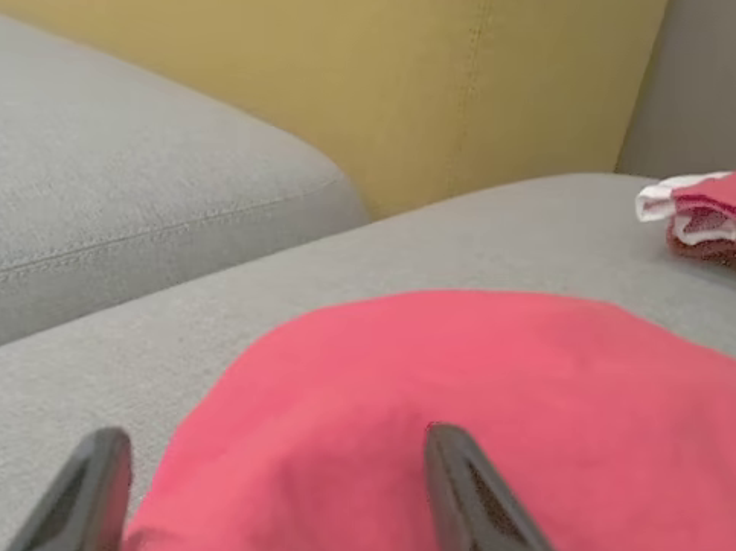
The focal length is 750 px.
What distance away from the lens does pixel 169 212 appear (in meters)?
0.504

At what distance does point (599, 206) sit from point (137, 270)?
0.298m

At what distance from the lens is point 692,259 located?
16.38 inches

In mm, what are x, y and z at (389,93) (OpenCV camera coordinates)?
(16, -154, 678)

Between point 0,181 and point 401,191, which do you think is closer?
point 0,181

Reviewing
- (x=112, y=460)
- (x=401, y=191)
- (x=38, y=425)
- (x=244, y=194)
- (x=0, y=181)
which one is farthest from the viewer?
(x=401, y=191)

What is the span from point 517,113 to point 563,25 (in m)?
0.076

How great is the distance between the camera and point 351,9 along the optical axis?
685mm

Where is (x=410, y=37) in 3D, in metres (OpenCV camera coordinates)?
(0.032, -0.193, 0.655)

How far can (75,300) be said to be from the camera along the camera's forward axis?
44.3 centimetres

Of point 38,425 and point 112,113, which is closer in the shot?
point 38,425

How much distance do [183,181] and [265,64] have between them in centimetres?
27.8

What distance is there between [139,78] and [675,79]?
0.545 meters

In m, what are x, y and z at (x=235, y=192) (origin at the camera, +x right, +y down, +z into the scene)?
(-0.096, -0.059, 0.544)

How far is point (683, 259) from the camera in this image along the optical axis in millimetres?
417

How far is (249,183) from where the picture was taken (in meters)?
0.559

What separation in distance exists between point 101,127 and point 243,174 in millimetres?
116

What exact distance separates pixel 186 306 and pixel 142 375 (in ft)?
0.219

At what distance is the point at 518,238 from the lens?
43.2cm

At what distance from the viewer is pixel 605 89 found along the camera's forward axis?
764 mm

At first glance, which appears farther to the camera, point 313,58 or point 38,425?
point 313,58

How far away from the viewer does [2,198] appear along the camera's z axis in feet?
1.503

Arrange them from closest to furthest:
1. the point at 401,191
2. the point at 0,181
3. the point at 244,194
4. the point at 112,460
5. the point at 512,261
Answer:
1. the point at 112,460
2. the point at 512,261
3. the point at 0,181
4. the point at 244,194
5. the point at 401,191
